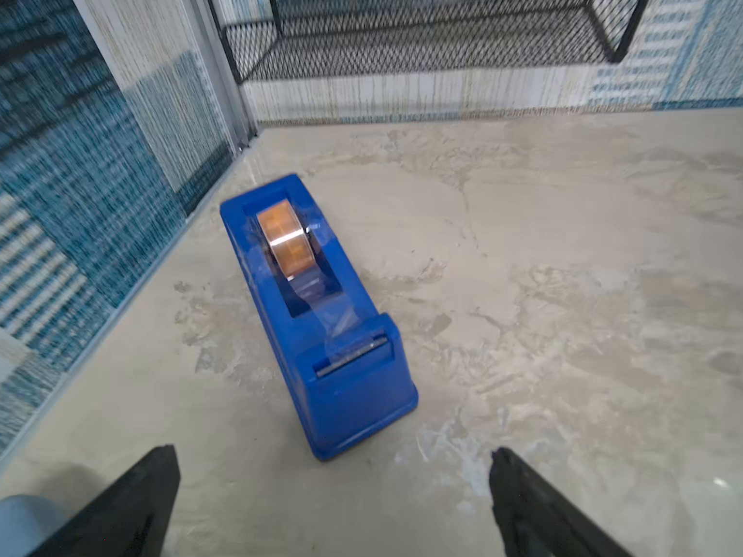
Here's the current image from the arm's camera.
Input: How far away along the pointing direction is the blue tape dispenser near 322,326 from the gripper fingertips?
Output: ~7.4 centimeters
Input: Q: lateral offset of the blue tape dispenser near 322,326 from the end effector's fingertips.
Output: Left by 0.5 centimeters
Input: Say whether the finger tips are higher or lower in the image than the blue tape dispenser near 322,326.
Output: Lower
